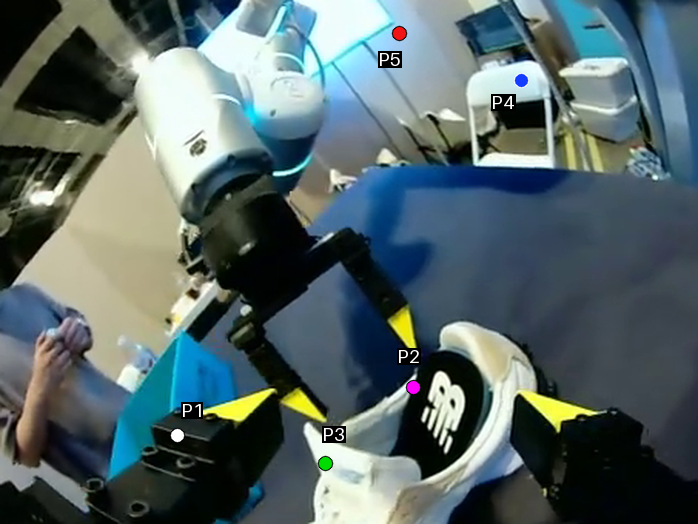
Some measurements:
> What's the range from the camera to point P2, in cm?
I'd estimate 22.7 centimeters.
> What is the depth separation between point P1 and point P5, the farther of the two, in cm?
That's about 186.1 centimeters.
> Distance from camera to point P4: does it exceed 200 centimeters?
no
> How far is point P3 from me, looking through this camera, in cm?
The camera is 16.4 centimeters from point P3.
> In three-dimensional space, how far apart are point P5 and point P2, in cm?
I'd say 246.2 centimeters.
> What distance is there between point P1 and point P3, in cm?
That's roughly 12.5 centimeters.
